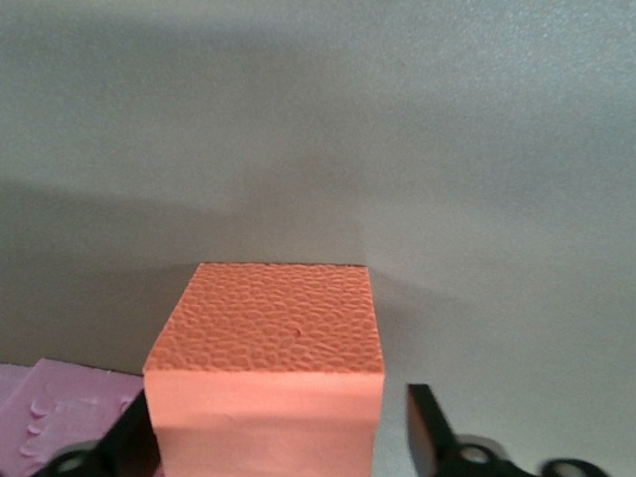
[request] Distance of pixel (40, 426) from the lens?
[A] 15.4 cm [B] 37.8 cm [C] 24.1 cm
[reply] [A]
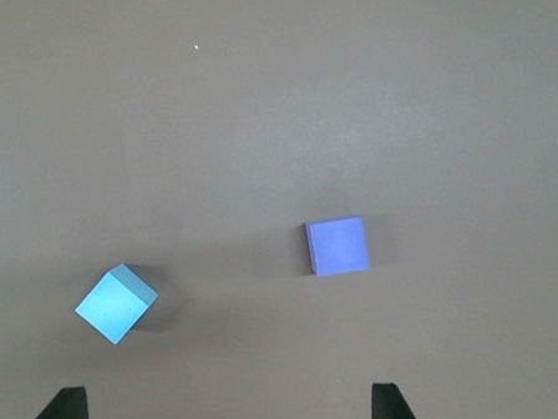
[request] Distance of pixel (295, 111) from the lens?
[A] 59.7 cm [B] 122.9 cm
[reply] [A]
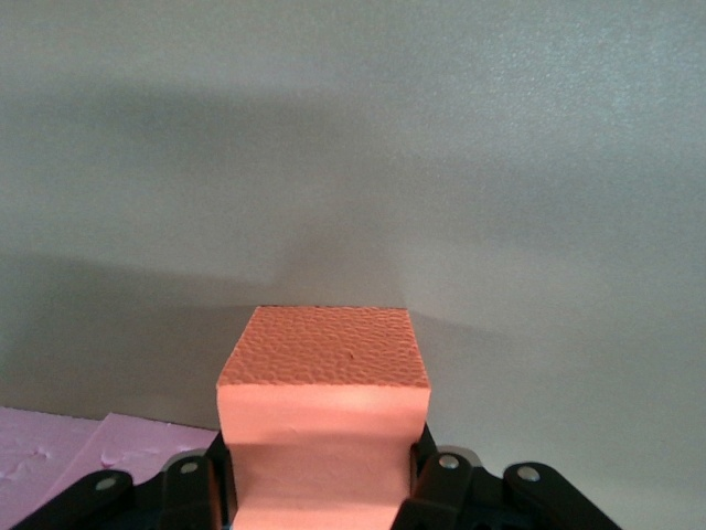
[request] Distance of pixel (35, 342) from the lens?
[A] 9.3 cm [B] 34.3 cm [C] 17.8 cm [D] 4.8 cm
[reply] [C]
